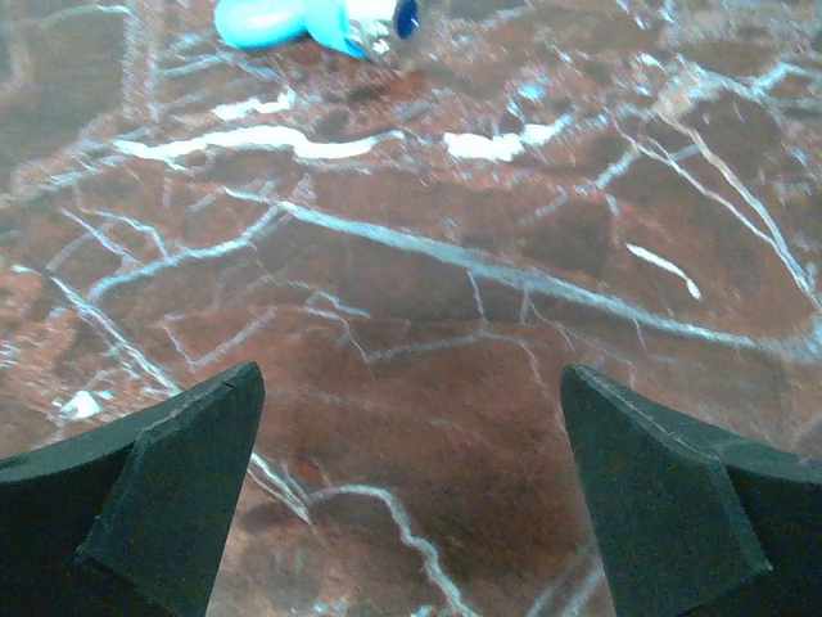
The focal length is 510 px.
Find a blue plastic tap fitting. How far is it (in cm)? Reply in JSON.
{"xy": [375, 31], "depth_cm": 19.9}
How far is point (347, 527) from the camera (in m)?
0.16
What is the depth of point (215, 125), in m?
0.22
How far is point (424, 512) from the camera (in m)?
0.16
